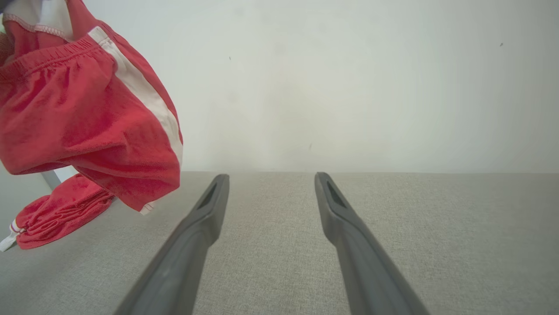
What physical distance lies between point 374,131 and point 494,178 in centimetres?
22.7

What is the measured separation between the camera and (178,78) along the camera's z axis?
0.591 metres

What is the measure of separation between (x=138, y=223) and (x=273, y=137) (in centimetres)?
35.7

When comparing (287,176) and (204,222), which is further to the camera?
(287,176)

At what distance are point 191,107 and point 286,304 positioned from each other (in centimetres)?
57.2

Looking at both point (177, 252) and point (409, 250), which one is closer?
point (177, 252)

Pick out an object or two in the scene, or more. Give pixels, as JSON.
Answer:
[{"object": "cloth", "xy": [78, 127]}]

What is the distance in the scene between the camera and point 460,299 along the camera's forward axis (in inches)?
6.54

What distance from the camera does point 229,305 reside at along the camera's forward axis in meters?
0.193

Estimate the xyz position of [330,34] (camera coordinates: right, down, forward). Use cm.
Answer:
(11.1, -25.6, 43.9)

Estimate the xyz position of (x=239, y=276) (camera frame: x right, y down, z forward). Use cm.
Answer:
(-3.8, 12.0, 21.6)

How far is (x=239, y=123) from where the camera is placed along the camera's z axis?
59.0 cm

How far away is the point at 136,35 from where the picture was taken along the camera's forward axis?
576mm

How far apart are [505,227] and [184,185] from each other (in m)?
0.484

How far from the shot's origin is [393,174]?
0.366m

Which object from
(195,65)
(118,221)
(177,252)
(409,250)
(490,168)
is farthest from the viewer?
(195,65)

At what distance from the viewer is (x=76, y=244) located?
30.8 cm

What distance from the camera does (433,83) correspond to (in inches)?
16.41
